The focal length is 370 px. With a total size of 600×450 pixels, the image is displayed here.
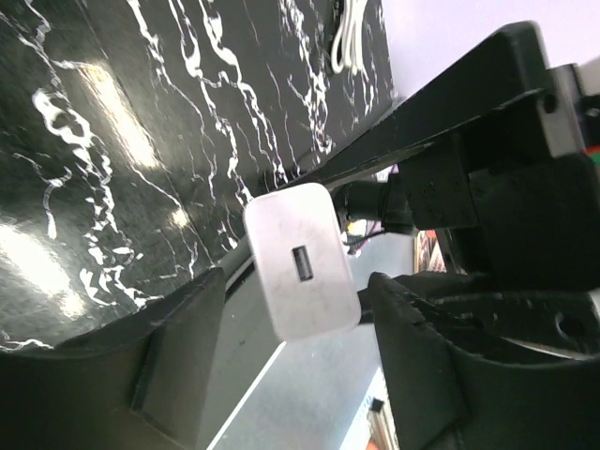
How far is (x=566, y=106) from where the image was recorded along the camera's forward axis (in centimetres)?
11.1

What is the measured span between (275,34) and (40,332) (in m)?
0.368

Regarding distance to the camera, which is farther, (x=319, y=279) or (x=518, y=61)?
(x=319, y=279)

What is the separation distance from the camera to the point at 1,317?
234mm

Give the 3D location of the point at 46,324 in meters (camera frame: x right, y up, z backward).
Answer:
(-0.180, -0.068, -0.256)

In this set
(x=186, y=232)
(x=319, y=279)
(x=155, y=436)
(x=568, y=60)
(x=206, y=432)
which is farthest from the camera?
(x=568, y=60)

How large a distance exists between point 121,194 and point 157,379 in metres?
0.253

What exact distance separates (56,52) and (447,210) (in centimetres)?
26.7

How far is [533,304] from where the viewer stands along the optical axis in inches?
4.66

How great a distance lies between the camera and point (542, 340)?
11.9 cm

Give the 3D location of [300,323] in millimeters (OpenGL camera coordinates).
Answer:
(0, -34, -129)

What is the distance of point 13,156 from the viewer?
0.754ft

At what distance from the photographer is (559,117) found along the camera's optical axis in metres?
0.112

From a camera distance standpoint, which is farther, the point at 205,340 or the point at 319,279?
the point at 319,279

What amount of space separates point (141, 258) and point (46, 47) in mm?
165

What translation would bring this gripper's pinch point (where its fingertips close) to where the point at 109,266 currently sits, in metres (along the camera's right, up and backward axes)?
(-0.151, -0.011, -0.140)

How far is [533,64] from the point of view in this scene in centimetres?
10.1

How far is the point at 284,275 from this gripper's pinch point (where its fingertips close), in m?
0.021

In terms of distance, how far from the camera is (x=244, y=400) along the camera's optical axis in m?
0.438

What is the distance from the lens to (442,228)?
17.5 centimetres

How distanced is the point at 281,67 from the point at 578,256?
0.389 metres

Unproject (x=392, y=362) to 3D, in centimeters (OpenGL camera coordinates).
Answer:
(2.5, -3.7, -10.1)

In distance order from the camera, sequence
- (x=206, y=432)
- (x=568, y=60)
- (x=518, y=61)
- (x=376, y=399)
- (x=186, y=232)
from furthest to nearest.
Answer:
1. (x=376, y=399)
2. (x=568, y=60)
3. (x=206, y=432)
4. (x=186, y=232)
5. (x=518, y=61)

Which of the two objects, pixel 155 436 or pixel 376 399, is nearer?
pixel 155 436

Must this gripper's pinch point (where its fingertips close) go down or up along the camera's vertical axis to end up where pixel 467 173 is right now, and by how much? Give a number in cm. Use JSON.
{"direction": "up", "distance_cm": 4.2}

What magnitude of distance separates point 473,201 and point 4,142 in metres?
0.270

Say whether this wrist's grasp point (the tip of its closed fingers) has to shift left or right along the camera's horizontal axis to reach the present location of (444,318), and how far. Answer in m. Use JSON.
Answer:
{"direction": "right", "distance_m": 0.038}
